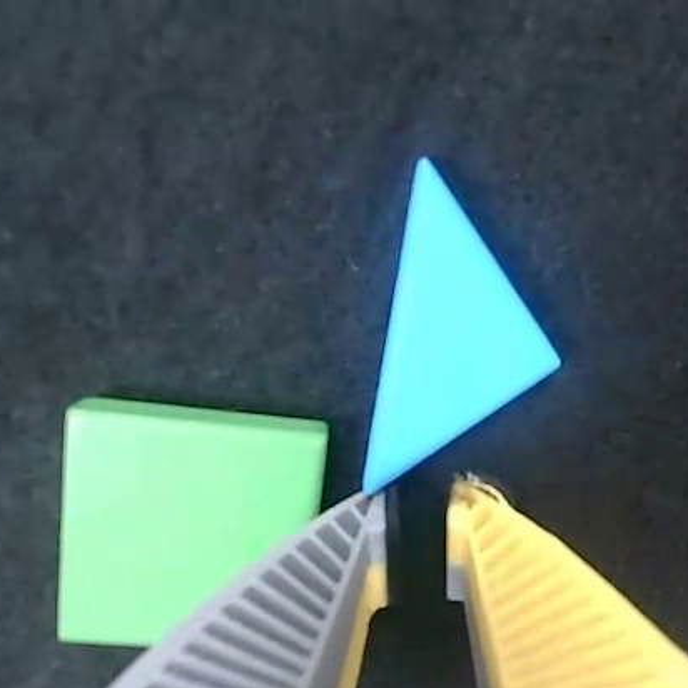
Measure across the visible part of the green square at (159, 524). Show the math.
Physical span ≈ 3.2 cm
Opposite edges: (60, 518), (290, 534)
Apparent span = √((290 - 60)² + (534 - 518)²) = 231 px
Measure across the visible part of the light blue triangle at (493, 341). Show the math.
Physical span ≈ 2.4 cm
Opposite edges: (387, 323), (557, 352)
Apparent span = √((557 - 387)² + (352 - 323)²) = 172 px
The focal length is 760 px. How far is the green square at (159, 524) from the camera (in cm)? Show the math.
Distance = focal length · physical span / apparent span = 760 · 3.2 / 231 = 10.5 cm
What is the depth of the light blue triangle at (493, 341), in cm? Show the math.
Distance = focal length · physical span / apparent span = 760 · 2.4 / 172 = 10.6 cm
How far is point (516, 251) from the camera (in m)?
0.111
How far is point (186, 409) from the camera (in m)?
0.110
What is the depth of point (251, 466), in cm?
10.8
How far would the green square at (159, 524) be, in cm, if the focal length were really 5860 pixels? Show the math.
Distance = focal length · physical span / apparent span = 5860 · 3.2 / 231 = 81.2 cm
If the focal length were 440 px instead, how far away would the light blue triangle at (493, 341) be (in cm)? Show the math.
Distance = focal length · physical span / apparent span = 440 · 2.4 / 172 = 6.1 cm
